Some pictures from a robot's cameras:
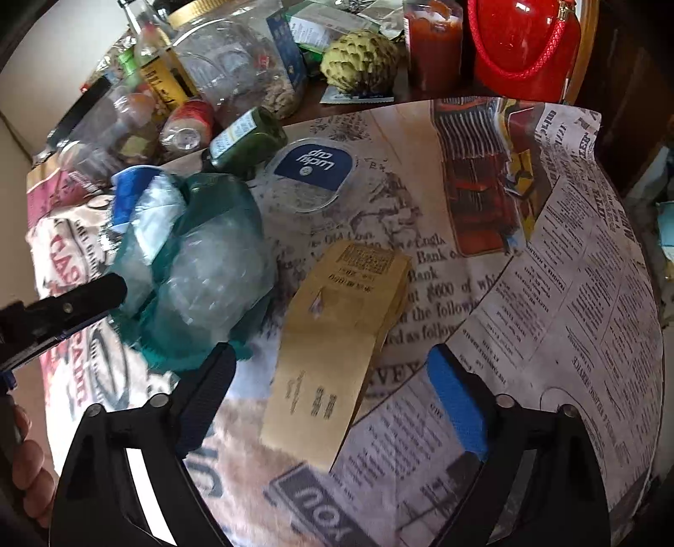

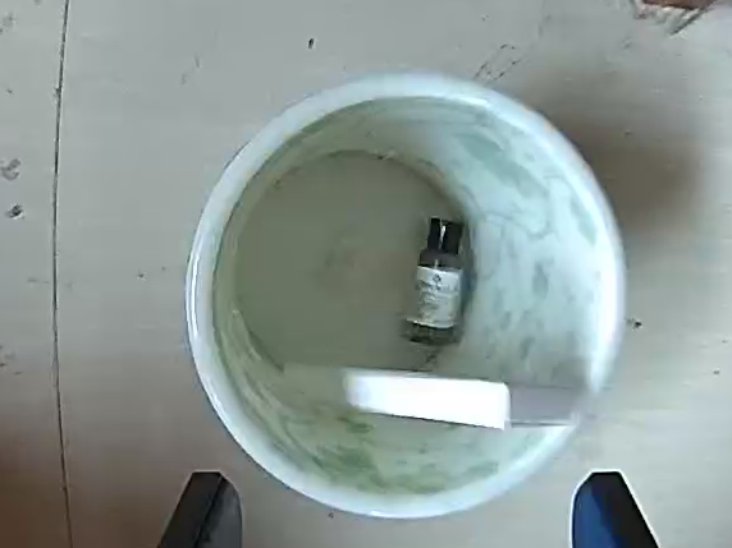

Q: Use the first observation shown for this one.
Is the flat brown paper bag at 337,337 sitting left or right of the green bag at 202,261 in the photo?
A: right
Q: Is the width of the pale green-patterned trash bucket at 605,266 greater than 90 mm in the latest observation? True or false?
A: True
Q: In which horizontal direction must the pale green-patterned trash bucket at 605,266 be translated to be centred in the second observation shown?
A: left
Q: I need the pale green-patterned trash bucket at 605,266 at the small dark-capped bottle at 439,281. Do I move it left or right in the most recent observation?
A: left
